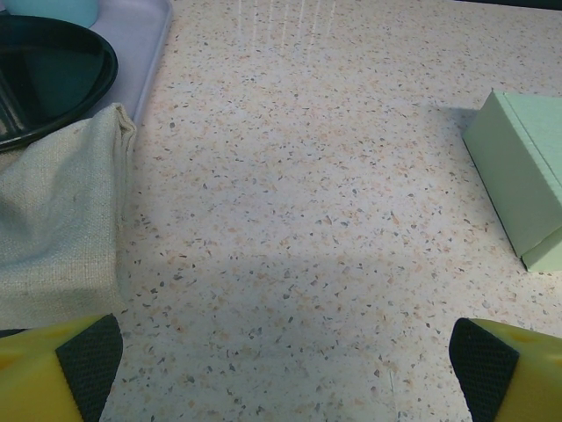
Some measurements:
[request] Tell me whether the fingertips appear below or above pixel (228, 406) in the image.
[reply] above
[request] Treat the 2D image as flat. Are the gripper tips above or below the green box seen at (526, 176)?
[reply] below
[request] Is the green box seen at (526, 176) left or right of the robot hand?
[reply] right
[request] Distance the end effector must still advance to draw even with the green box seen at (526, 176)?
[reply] 11.2 cm
